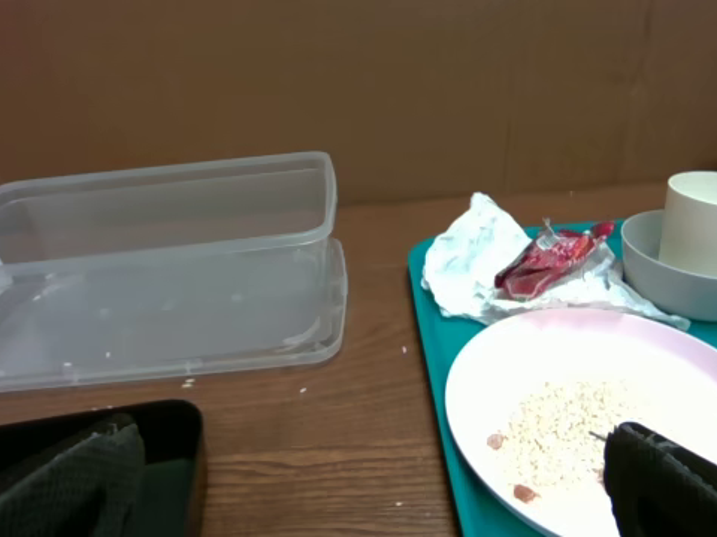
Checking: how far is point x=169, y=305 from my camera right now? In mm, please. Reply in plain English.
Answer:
From the viewpoint of this photo, point x=169, y=305 is 339mm away.
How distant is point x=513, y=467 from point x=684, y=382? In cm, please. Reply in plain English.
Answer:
Point x=513, y=467 lies at a distance from point x=684, y=382 of about 12.8cm.
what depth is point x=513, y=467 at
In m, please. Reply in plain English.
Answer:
Along the camera's viewing axis, point x=513, y=467 is 0.257m out.
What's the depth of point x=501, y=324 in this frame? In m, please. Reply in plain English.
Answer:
Point x=501, y=324 appears at a camera distance of 0.336m.
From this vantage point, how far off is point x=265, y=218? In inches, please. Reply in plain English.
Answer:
Looking through the camera, point x=265, y=218 is about 19.3in away.
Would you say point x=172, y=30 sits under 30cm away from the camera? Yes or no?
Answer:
No.
